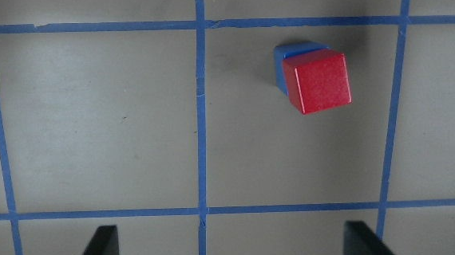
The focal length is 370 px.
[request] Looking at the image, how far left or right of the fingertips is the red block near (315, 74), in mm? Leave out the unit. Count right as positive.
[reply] 94
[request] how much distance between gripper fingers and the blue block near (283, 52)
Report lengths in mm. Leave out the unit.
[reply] 274
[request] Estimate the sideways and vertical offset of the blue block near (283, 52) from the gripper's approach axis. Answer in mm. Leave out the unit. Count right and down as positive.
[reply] (75, -83)
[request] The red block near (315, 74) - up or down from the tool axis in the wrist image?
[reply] up
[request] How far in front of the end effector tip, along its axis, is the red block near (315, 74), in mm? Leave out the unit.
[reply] 197
